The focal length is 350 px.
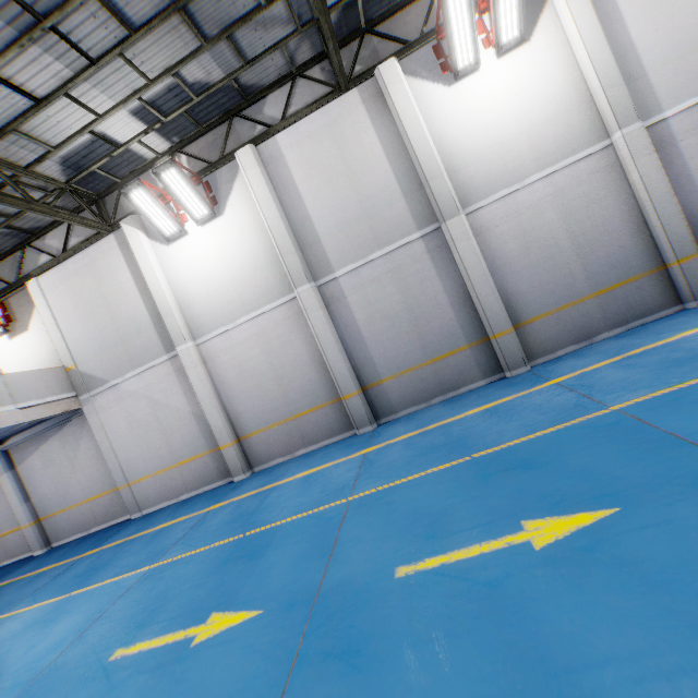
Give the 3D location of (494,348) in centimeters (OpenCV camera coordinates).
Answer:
(352, -1, 844)

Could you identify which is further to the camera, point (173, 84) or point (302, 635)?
point (173, 84)

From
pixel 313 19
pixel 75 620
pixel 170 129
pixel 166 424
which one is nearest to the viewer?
pixel 75 620

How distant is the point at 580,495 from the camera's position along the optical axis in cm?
339

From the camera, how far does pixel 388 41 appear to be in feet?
27.6

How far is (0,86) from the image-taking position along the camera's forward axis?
6430mm

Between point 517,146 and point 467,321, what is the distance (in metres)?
4.15

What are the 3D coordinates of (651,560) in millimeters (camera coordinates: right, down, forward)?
(2131, 1486, 2457)

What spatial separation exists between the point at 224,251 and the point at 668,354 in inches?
388

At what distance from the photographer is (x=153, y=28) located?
21.4 feet

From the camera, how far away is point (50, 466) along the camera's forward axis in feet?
37.7

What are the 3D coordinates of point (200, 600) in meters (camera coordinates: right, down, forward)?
(-1.92, 3.24, 4.50)

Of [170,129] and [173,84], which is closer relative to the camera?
[173,84]

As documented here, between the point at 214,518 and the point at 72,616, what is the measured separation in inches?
99.4

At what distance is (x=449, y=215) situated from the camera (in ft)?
27.0

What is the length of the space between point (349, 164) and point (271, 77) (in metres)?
2.92

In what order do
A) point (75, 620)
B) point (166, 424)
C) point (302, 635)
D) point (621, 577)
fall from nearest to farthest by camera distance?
point (621, 577)
point (302, 635)
point (75, 620)
point (166, 424)

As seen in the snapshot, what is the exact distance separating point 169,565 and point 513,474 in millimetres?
5843

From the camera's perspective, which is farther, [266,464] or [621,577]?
[266,464]

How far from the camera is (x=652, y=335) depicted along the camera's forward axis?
695 centimetres

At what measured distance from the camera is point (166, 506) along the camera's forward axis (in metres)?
10.6

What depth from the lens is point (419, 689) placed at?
2273 millimetres

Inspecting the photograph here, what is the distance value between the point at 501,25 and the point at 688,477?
30.4ft
